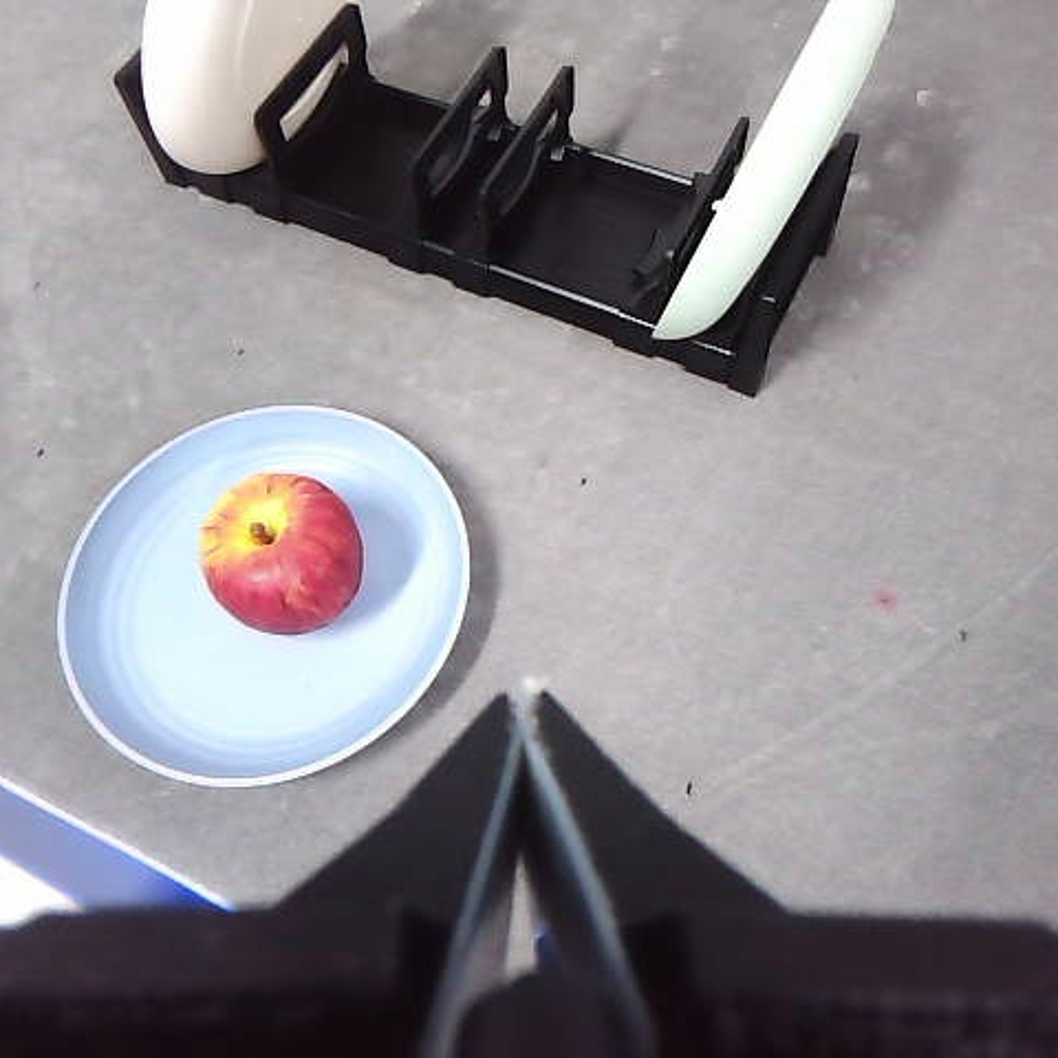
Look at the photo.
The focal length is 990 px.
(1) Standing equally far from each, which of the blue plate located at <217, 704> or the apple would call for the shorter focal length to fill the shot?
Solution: the blue plate
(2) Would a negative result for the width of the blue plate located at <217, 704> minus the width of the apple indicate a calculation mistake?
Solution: yes
